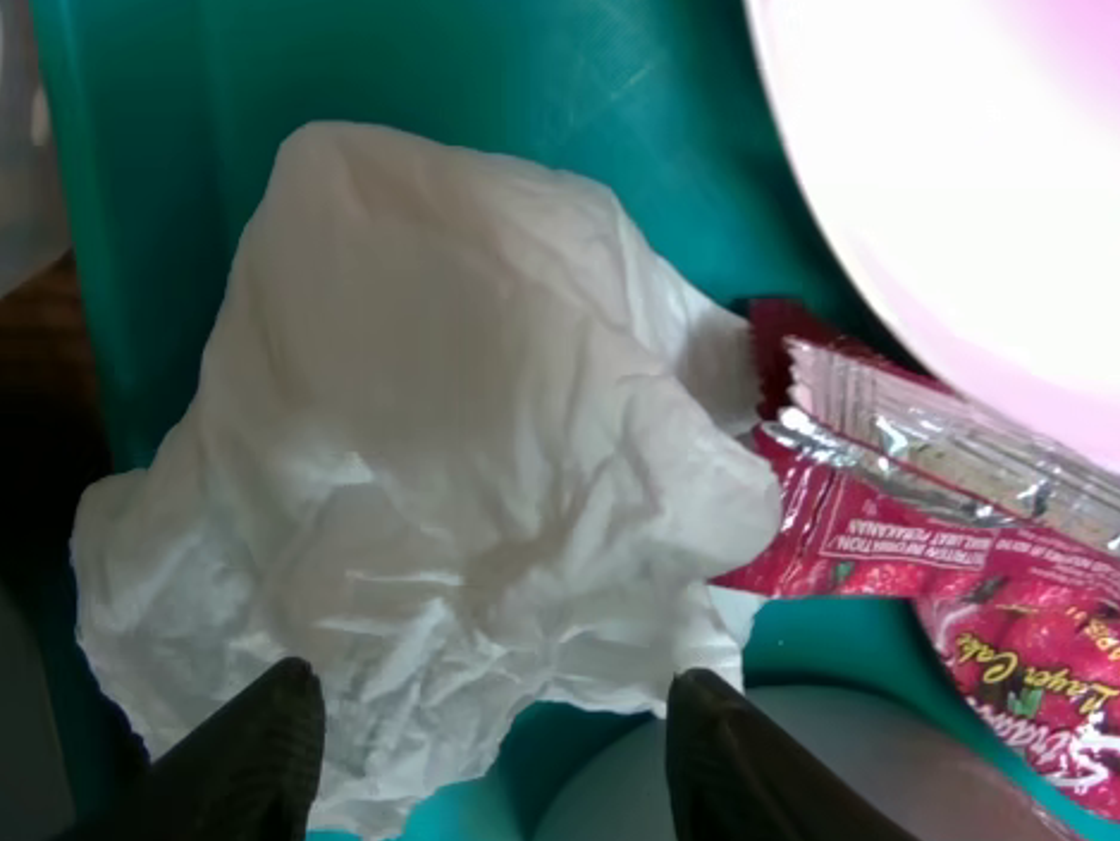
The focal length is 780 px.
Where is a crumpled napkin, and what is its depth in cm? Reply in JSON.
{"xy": [426, 447], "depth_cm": 8.7}
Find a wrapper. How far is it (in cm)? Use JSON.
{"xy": [997, 579], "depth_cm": 11.8}
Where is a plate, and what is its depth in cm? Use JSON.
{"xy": [1025, 209], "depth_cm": 10.2}
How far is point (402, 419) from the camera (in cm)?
8.8
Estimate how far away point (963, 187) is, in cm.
9.9
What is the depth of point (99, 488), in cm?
10.4
